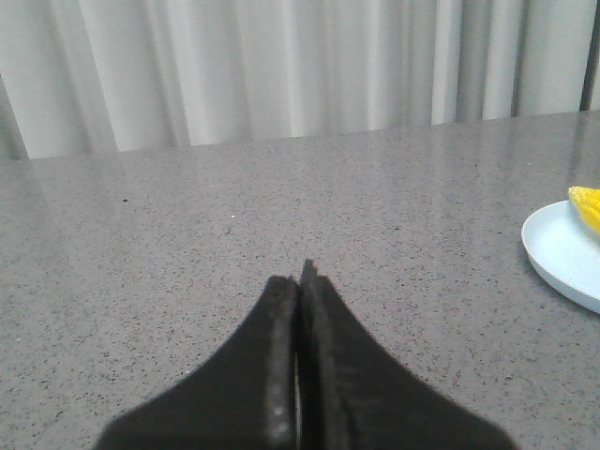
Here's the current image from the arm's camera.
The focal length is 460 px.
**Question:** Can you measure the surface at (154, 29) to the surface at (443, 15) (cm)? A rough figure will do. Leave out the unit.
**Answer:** 45

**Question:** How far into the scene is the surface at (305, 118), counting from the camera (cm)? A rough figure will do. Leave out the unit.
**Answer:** 78

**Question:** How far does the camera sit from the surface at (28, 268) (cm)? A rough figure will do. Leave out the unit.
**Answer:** 47

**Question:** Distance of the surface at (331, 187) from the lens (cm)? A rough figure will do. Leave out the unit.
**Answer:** 59

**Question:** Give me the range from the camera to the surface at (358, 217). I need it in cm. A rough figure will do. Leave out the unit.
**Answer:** 50

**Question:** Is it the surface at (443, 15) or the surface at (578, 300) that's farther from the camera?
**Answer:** surface at (443, 15)

